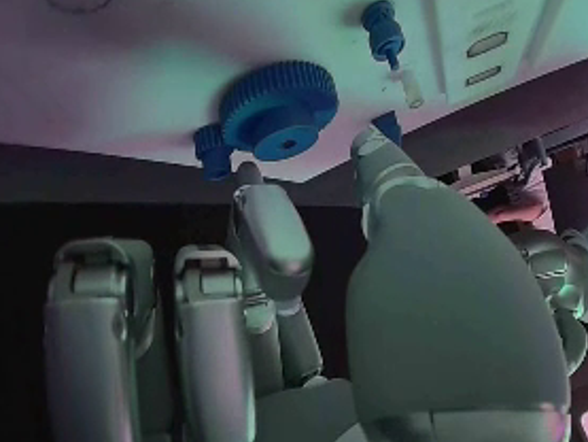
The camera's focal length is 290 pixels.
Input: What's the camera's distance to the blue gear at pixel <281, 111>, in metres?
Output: The camera is 0.125 metres from the blue gear at pixel <281, 111>.
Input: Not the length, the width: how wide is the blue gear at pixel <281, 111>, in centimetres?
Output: Somewhere near 5.6 centimetres.
